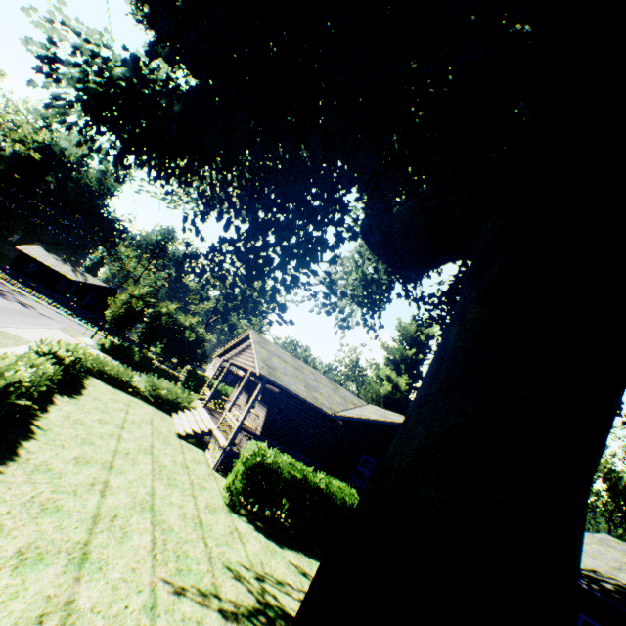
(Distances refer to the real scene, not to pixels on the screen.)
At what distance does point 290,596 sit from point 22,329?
21.9 meters

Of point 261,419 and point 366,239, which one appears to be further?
point 261,419

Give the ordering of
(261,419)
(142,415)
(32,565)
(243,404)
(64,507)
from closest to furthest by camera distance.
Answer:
(32,565), (64,507), (142,415), (261,419), (243,404)

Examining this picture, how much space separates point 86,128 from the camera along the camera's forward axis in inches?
221

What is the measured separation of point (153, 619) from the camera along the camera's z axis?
500cm

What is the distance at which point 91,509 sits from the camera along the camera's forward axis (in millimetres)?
6766

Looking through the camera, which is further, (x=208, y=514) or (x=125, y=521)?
(x=208, y=514)

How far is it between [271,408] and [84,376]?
40.3 feet

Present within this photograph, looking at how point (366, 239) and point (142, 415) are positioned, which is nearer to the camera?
point (366, 239)

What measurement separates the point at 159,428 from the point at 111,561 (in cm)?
1018

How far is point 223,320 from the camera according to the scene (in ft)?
19.8

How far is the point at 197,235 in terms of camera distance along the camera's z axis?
6.59m

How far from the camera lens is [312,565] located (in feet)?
32.4

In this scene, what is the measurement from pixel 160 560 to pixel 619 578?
1486cm

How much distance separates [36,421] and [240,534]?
22.5 feet

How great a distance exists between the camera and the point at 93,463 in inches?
341

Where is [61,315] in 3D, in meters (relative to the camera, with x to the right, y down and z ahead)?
(-30.25, 0.29, 37.59)

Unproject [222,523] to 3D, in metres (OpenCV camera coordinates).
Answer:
(-2.70, 6.29, 9.34)

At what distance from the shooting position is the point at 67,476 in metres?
7.42

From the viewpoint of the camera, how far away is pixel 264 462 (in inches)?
438

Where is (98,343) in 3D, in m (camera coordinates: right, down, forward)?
(-19.28, 2.77, 28.11)

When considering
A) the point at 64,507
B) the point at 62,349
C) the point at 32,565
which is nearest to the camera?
the point at 32,565

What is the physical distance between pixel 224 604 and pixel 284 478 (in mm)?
5268
